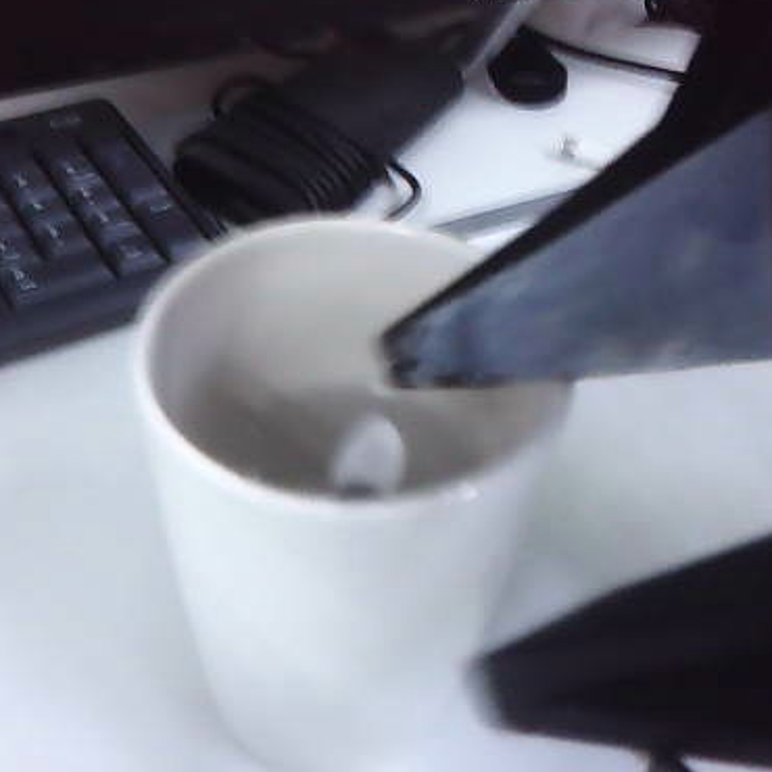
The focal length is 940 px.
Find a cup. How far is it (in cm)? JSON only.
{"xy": [339, 608], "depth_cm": 16.6}
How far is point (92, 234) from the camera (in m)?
0.35
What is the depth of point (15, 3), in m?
0.30
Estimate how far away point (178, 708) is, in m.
0.25
